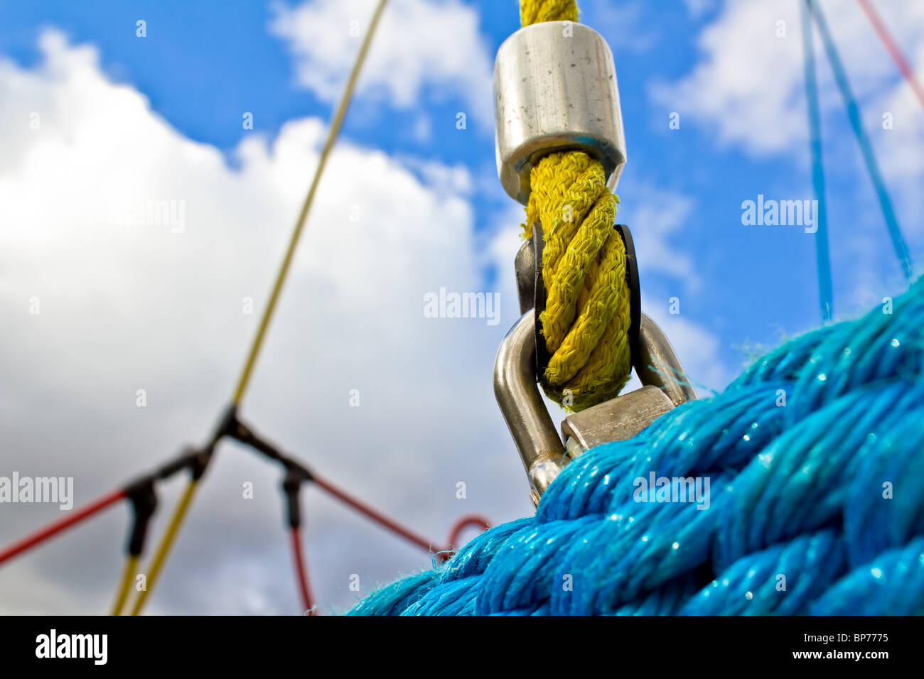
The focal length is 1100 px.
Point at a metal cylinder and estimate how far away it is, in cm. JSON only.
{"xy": [555, 101], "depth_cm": 28.6}
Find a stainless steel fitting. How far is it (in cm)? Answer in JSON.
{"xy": [585, 421], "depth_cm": 25.2}
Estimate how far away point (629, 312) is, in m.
0.275
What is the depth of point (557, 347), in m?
0.272
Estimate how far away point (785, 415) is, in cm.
20.2
